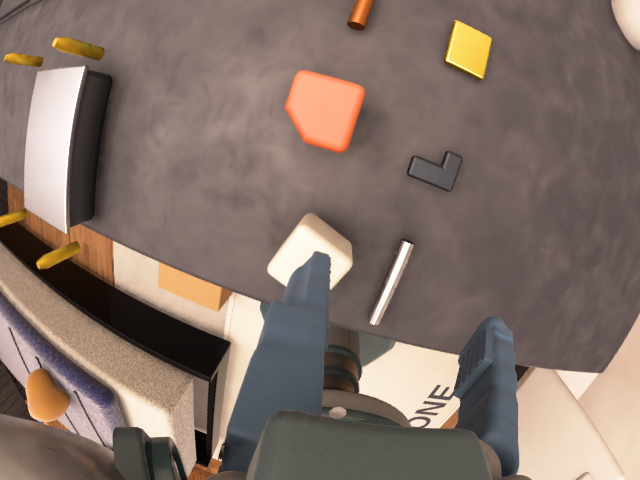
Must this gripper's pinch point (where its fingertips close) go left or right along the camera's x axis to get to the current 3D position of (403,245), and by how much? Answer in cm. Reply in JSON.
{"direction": "right", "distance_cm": 6.9}

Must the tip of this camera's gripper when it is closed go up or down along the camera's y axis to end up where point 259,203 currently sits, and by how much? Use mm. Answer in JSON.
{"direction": "up", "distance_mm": 55}

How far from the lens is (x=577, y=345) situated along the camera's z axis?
10.13 inches

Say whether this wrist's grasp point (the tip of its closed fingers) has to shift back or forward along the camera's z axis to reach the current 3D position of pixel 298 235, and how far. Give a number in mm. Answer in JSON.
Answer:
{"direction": "forward", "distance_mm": 43}

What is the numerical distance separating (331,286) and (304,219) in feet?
0.181

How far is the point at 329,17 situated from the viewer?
0.183 m

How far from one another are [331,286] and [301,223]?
0.052 m

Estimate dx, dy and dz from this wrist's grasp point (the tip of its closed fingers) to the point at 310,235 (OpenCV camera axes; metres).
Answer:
(-0.009, -0.025, 0.043)

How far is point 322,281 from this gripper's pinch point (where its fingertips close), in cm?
3.5

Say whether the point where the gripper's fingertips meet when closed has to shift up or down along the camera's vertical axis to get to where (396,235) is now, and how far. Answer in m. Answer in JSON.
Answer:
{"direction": "up", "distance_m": 0.026}

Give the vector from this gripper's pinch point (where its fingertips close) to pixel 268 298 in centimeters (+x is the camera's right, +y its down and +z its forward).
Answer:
(-5.4, 3.7, 11.8)

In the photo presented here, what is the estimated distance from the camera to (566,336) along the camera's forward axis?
25.4cm

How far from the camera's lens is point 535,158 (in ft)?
0.656

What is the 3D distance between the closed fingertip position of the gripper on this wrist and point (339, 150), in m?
0.087

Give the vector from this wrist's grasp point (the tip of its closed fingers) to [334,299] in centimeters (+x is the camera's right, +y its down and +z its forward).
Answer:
(1.2, 3.6, 11.2)

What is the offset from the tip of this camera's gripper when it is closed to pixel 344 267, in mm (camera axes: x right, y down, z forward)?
(16, -2, 47)

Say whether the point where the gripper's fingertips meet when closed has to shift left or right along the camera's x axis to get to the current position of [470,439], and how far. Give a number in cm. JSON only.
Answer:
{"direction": "right", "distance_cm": 1.9}

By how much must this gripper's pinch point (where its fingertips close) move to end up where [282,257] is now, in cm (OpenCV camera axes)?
(-2.9, -0.9, 4.9)

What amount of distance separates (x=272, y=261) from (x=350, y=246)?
66 mm

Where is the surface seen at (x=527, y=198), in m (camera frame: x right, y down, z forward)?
(0.204, -0.041, 0.213)
